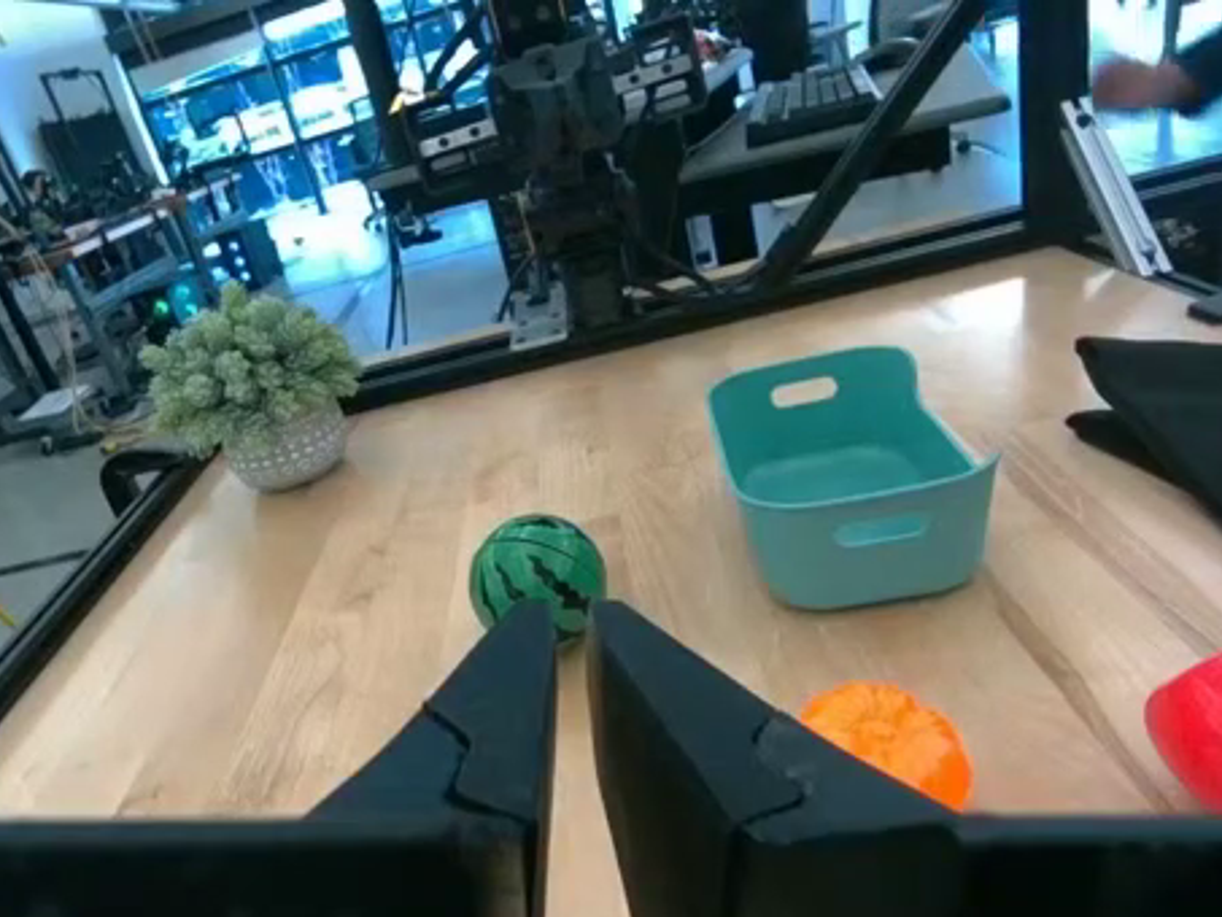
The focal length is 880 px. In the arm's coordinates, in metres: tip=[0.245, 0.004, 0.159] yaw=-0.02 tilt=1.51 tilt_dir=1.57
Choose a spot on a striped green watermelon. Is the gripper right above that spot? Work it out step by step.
Striped green watermelon: pixel (538, 556)
Where the gripper would land: below the picture
Error right in the picture ~ -0.023 m
Error up in the picture ~ 0.232 m
Picture right, in the arm's axes = (cos(yaw), sin(yaw)) = (cos(-0.02), sin(-0.02)) = (1.000, -0.020)
Picture up, in the arm's axes = (-sin(yaw), cos(yaw)) = (0.020, 1.000)
Move = error right * picture right + error up * picture up = -0.023 * (1.000, -0.020) + 0.232 * (0.020, 1.000) = (-0.018, 0.232) m
Target = tip + move = (0.245, 0.004) + (-0.018, 0.232) = (0.227, 0.236) m
Length of the move = sqrt((-0.018)**2 + 0.232**2) = 0.233 m
Lined up (within 0.02 m)? 0.233 >= 0.02, so no
